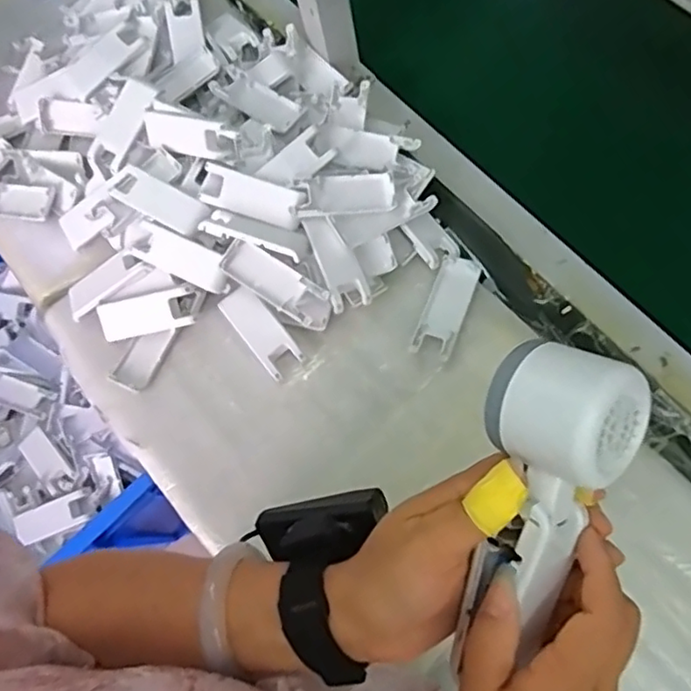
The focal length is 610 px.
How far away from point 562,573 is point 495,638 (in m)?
0.05

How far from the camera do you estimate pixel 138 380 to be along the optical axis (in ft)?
1.98

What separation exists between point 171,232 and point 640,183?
1.867 feet

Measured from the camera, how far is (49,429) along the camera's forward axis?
2.491ft

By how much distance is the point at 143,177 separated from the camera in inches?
24.36

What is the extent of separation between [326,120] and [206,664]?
1.691ft

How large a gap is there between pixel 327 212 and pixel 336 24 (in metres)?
0.22

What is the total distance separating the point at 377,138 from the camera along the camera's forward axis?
622 mm

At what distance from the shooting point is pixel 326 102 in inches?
25.53

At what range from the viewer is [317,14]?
2.053ft

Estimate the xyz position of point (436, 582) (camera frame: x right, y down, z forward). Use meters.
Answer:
(0.041, 0.107, 0.278)

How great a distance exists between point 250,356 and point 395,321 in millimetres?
145

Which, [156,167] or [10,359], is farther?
[10,359]

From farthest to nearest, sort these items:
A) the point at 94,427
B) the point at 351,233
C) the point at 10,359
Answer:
the point at 10,359 → the point at 94,427 → the point at 351,233

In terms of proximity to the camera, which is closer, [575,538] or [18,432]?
[575,538]

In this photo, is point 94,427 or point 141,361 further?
point 94,427

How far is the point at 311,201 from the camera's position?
1.925 ft

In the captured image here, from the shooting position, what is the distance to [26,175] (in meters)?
0.69

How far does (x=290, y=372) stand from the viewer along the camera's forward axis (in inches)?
23.33

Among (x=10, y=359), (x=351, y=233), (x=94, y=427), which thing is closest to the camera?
(x=351, y=233)

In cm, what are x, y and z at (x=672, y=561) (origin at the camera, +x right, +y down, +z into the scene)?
(26.8, 17.7, 50.3)

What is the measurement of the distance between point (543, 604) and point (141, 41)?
679mm

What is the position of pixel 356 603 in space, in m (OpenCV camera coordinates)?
(0.005, 0.120, 0.285)
